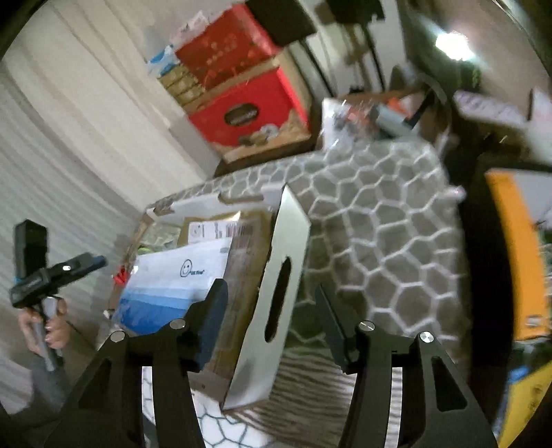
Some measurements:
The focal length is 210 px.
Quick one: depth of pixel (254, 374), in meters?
0.13
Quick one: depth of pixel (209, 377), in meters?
0.11
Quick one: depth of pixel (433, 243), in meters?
0.15
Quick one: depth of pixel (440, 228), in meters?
0.15
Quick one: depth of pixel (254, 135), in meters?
0.64
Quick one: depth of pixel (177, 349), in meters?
0.06
